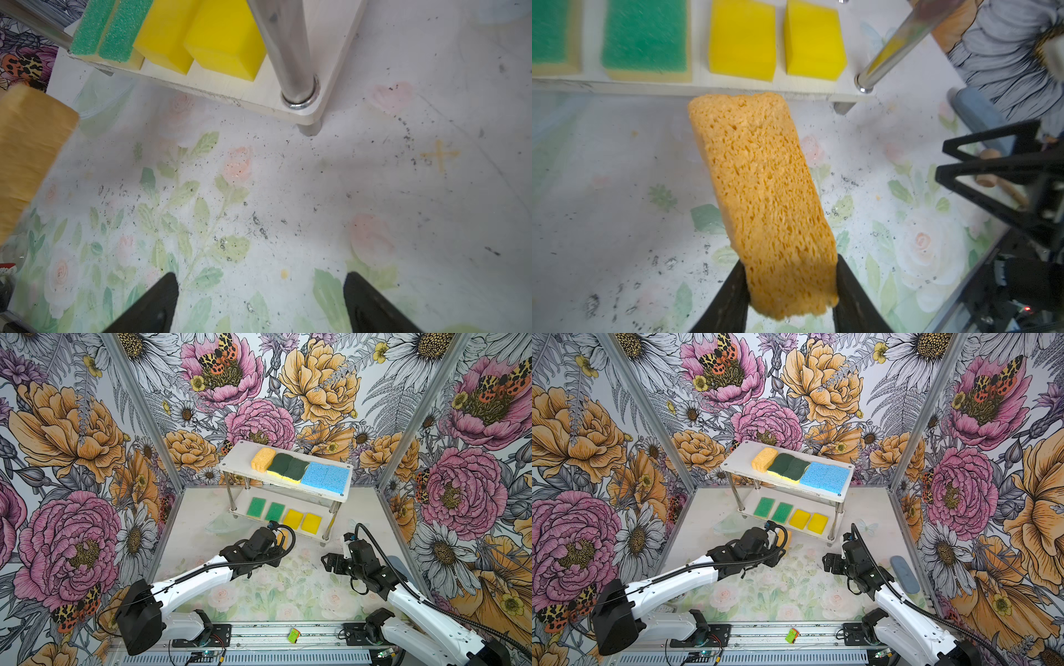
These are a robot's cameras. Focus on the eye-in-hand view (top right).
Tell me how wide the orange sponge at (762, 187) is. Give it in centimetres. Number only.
4.6
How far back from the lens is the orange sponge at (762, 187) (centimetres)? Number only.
8.9
